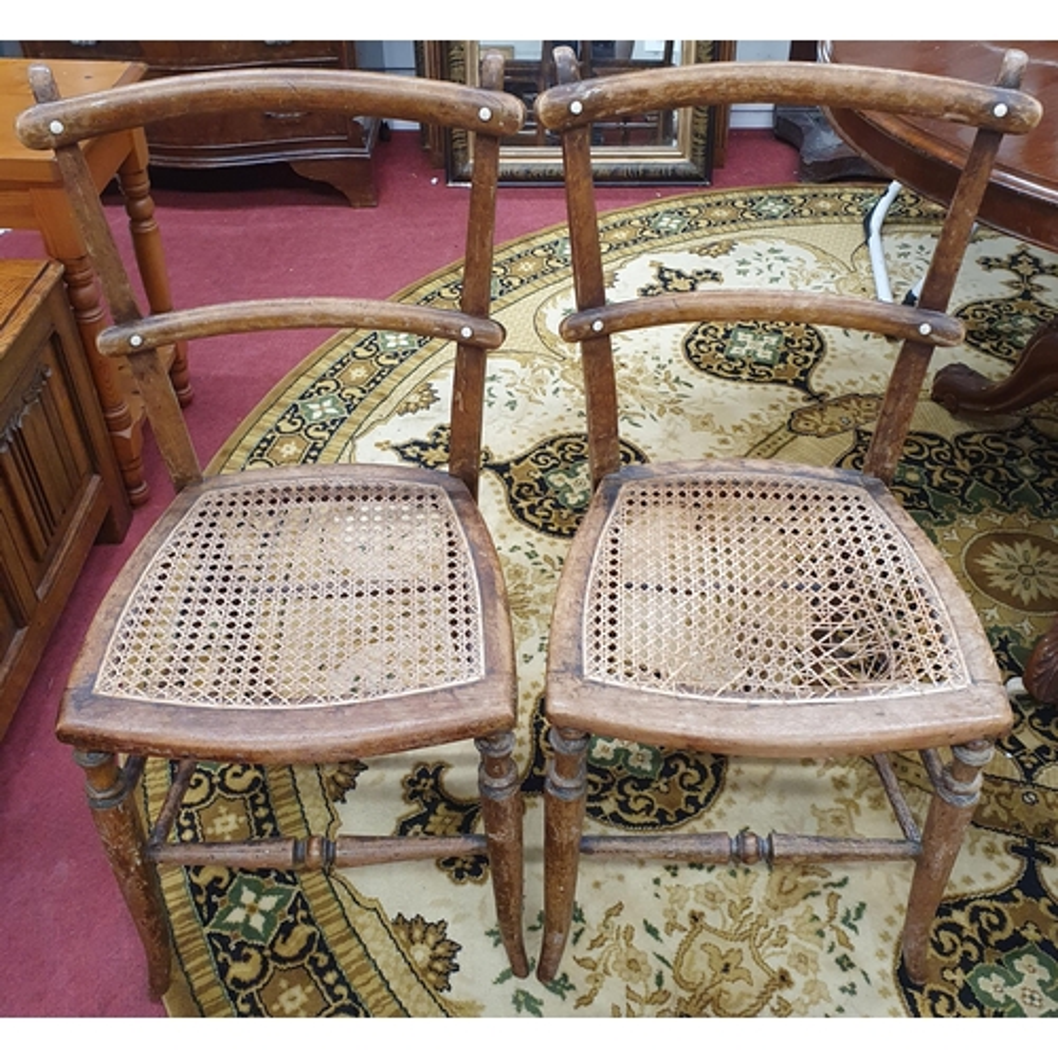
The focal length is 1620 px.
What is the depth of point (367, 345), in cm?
245.2
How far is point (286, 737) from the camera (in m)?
1.31
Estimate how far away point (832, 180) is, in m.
2.96
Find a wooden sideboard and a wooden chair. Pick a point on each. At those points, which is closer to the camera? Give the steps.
Wooden sideboard: at (252, 130), depth: about 279.2 cm
Wooden chair: at (299, 544), depth: about 150.1 cm
Comparison: 150.1 < 279.2
Answer: wooden chair
